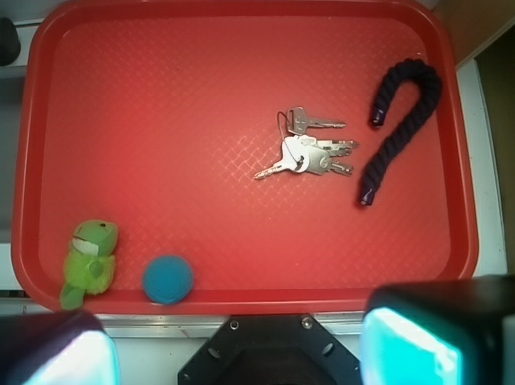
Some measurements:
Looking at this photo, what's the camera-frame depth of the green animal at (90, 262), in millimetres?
about 264 millimetres
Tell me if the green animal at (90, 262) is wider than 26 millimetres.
yes
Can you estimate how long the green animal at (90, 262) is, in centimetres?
about 6.2 centimetres
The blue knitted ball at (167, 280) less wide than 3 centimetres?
no
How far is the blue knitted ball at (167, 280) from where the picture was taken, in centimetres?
about 27.1 centimetres
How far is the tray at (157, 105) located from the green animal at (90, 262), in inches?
about 6.3 inches
